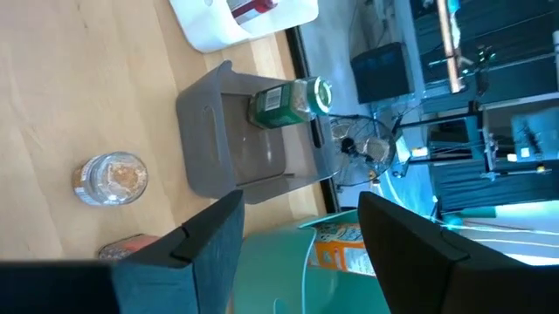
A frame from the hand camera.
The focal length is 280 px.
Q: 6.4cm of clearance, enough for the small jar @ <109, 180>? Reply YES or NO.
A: YES
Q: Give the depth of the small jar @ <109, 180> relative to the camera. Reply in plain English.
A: Close to 20cm.
